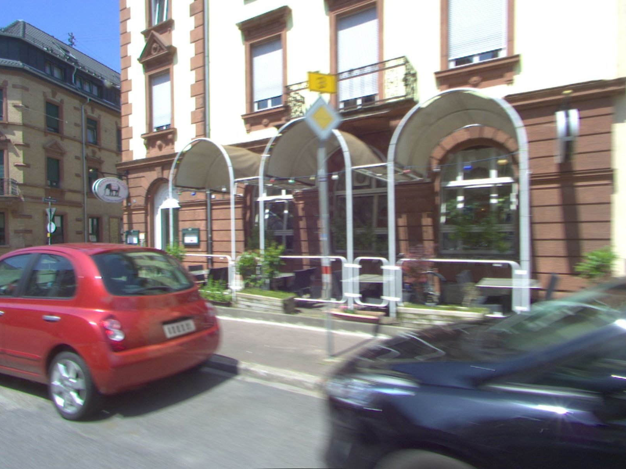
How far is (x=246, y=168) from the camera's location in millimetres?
8527

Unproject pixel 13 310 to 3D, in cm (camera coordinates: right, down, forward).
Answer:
(-292, 72, 363)

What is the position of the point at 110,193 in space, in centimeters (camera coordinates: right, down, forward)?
(-685, -135, 1280)

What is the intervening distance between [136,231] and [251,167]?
6669mm

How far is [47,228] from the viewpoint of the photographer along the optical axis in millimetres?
23394

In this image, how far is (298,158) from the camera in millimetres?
8560

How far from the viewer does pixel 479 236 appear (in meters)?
8.18

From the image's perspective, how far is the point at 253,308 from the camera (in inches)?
282

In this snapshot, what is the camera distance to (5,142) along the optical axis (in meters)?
21.6

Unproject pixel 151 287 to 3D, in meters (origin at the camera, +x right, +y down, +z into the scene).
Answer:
(-1.74, 0.54, 4.04)

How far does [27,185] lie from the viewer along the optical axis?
22.1 metres

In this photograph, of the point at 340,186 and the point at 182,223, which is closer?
the point at 340,186

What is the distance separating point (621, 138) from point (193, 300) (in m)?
7.81

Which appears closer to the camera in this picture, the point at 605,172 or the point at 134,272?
the point at 134,272

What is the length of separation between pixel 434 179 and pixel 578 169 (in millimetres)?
2563

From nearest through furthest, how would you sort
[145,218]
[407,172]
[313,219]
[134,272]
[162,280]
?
[162,280], [134,272], [407,172], [313,219], [145,218]

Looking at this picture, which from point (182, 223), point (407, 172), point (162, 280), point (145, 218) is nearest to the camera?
point (162, 280)

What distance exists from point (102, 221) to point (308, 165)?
2435cm

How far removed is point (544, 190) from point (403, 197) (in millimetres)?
2699

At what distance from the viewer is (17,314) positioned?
11.7 ft

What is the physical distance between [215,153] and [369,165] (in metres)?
4.59

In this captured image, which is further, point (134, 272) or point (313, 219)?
point (313, 219)

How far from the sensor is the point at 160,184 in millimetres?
13106
